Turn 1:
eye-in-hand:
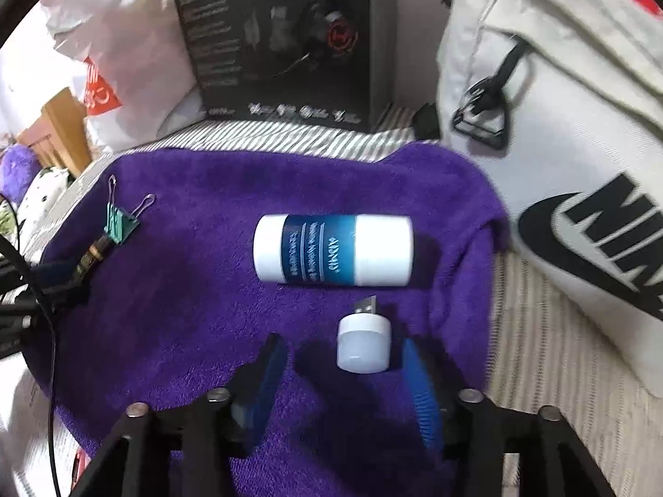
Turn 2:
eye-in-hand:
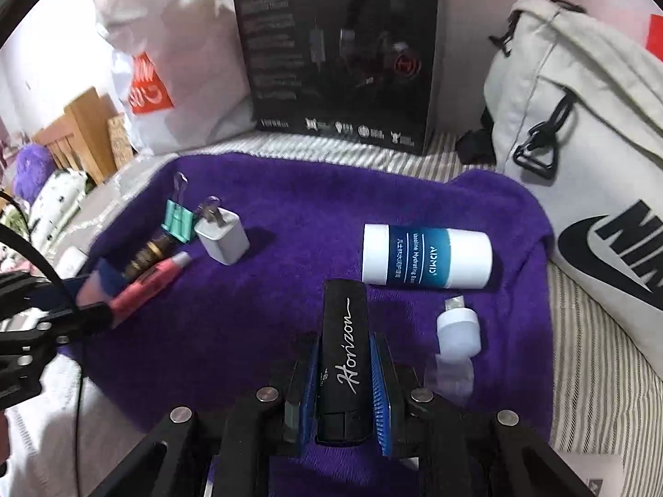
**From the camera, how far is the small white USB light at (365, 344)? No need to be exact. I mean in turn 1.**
About 11 cm.

